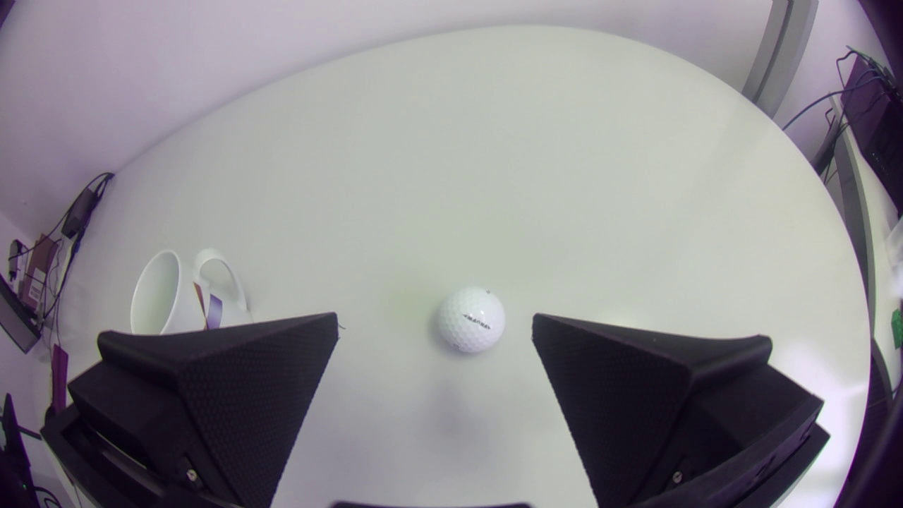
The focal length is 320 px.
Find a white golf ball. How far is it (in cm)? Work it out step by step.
Pixel: (471, 311)
Endpoints: (444, 300), (499, 337)
Span in pixels = sqrt((499 - 444)**2 + (337 - 300)**2) = 66 px
True span ~ 4.1 cm
Distance from the camera = focal length * true span / span in pixels = 320 * 4.1 / 66 = 19.9 cm
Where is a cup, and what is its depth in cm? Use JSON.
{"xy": [180, 304], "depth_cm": 16.7}
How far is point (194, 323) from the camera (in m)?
0.18
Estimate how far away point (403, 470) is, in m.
0.18
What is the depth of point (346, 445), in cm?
19.7
